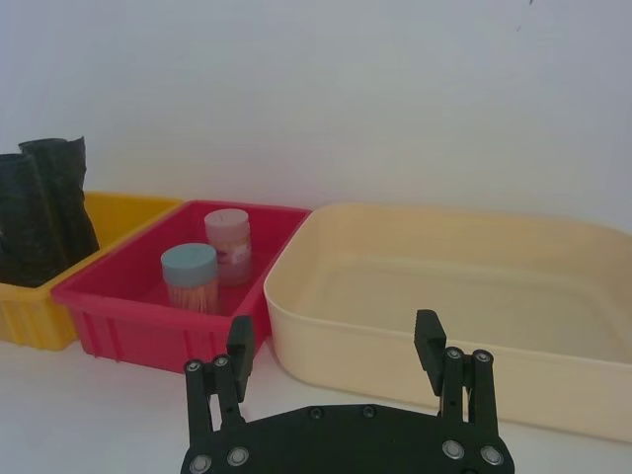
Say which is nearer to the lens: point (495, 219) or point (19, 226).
Point (19, 226) is nearer.
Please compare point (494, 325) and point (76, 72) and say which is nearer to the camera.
Pretty sure it's point (494, 325).
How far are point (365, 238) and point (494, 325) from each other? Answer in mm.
About 186 mm, straight-line.
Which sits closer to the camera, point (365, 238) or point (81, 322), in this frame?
Point (81, 322), by the look of it.
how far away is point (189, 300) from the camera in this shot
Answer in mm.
346 mm or so.
